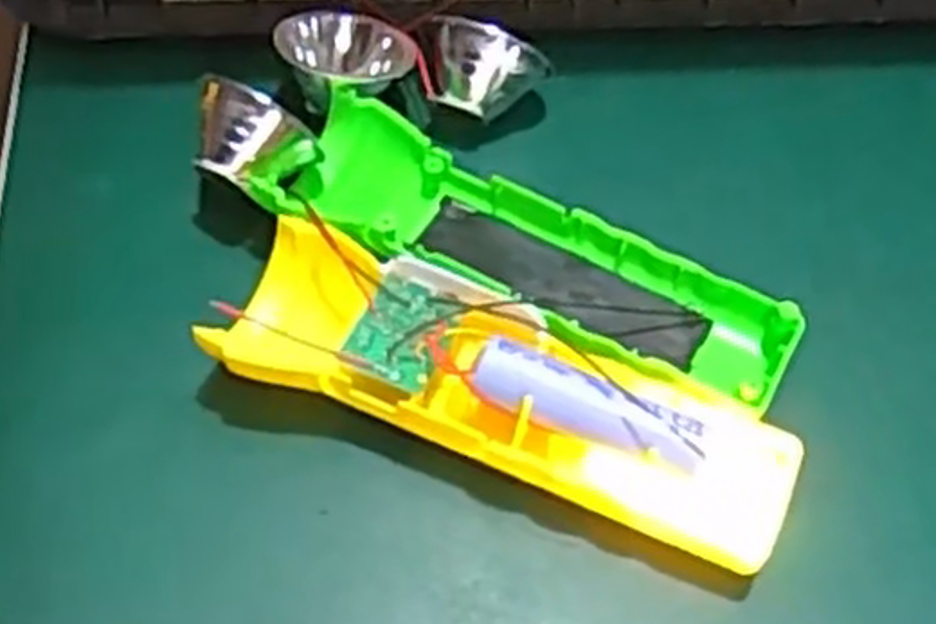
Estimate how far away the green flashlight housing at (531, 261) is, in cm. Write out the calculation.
Edges: (273, 149), (788, 367)
Physical size ~ 17.0 cm
Size in the image = sqrt((788 - 273)**2 + (367 - 149)**2) = 559 px
Focal length ~ 1310 px
Depth = focal length * physical size / size in the image = 1310 * 17.0 / 559 = 39.8 cm
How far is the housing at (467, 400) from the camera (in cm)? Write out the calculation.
Edges: (249, 297), (789, 511)
Physical size ~ 16.2 cm
Size in the image = sqrt((789 - 249)**2 + (511 - 297)**2) = 581 px
Depth = focal length * physical size / size in the image = 1310 * 16.2 / 581 = 36.5 cm
